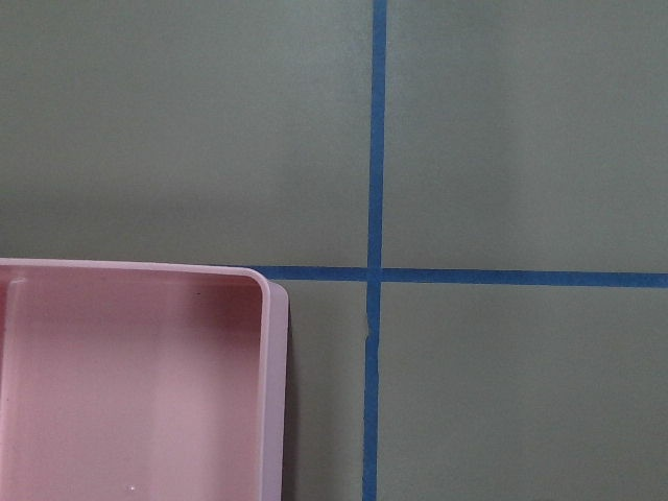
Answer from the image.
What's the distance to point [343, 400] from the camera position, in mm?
356 mm.
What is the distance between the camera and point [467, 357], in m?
0.351 m or so.
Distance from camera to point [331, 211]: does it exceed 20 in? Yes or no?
No
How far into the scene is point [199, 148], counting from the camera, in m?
That's 0.378 m.
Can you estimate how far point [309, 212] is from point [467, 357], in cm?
~15.8 cm
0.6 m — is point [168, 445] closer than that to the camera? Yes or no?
Yes
